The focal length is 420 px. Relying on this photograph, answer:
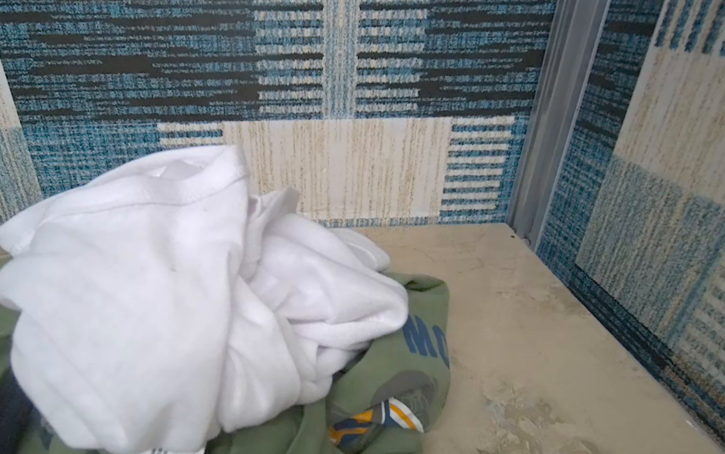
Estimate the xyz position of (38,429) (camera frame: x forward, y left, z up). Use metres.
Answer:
(0.178, 0.158, -0.093)

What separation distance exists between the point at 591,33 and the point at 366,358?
1.329ft

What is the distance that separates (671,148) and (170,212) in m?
0.384

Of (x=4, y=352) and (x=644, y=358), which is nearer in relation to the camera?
(x=4, y=352)

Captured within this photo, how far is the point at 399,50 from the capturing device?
0.462 m

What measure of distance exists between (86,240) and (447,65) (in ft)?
1.367

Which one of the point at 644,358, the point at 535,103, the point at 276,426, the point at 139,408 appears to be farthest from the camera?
the point at 535,103

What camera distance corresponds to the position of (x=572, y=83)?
47.5 cm

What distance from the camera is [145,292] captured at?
13.0cm

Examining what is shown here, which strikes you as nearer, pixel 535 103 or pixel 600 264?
pixel 600 264

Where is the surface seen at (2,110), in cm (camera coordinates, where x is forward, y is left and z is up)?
(40.6, 37.6, 11.4)

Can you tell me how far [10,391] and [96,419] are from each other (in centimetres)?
11.1

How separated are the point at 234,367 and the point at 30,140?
445mm

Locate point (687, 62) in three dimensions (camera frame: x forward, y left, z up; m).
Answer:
(0.363, -0.240, 0.112)

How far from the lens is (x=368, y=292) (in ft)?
0.660

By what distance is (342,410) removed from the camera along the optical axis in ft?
0.638

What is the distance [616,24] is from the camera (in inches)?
17.11

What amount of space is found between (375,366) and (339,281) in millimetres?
44

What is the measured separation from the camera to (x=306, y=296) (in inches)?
7.50

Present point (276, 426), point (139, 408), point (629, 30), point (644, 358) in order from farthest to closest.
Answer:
point (629, 30), point (644, 358), point (276, 426), point (139, 408)

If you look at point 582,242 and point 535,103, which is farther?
point 535,103

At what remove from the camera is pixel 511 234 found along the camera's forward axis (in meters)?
0.491

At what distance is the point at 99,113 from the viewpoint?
42.7 centimetres
